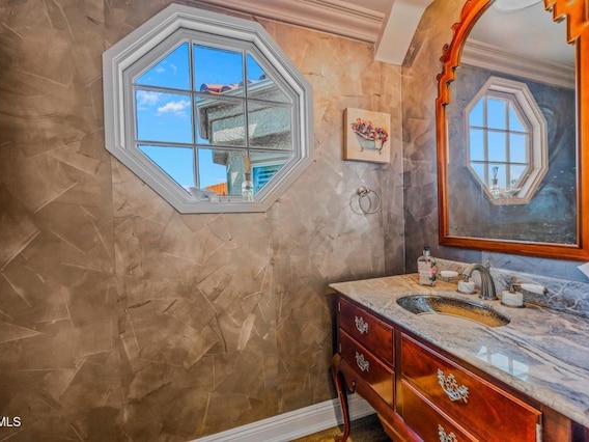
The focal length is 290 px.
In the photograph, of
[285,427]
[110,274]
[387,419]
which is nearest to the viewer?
[387,419]

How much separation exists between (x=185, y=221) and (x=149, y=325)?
0.55 meters

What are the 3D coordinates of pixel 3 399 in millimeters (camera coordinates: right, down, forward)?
(-1278, 789, 1347)

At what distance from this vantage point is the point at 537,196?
3.95 feet

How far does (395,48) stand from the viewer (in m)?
1.88

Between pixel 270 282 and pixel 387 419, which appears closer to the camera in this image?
pixel 387 419

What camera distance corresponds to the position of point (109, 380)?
1.46 m

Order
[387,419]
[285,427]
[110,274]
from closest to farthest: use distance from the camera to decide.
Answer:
[387,419]
[110,274]
[285,427]

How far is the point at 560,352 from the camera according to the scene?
0.78m

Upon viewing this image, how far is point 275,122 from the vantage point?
1.82m

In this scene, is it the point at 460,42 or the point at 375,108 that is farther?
the point at 375,108

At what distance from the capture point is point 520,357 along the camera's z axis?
0.77 metres

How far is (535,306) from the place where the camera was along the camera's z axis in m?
1.17

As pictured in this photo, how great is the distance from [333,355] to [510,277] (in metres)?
1.11

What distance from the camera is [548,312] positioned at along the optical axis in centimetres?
109

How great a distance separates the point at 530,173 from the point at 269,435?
1.92 m

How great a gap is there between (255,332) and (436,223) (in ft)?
4.11

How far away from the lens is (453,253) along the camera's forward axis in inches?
64.0

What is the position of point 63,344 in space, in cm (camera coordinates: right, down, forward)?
(-107, 58, 141)

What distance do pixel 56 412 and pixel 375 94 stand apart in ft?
7.98

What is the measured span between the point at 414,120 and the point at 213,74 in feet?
4.21

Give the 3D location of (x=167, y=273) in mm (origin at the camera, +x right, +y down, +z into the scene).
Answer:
(-648, 269, 1528)
